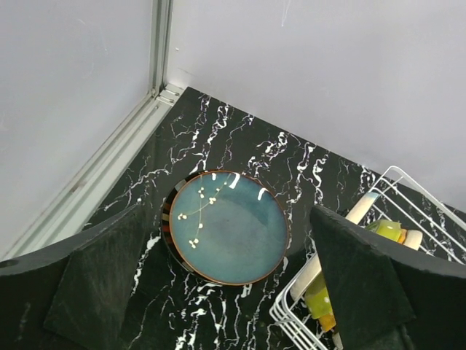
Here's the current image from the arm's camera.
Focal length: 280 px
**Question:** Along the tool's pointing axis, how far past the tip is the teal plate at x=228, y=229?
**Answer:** 17.9 centimetres

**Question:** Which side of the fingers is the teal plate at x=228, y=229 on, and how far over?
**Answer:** left by 0.8 centimetres

